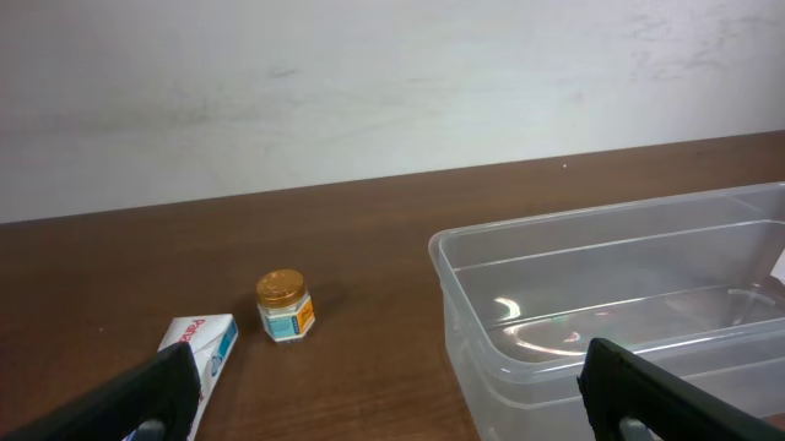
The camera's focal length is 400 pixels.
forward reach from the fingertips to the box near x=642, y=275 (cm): 21.1
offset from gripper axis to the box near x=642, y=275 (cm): 21.0 right, 11.6 down
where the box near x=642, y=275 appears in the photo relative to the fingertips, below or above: above
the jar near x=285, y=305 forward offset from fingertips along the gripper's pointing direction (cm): 18.5
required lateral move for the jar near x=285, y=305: left
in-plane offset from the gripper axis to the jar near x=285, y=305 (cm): 8.7 left, 12.8 down
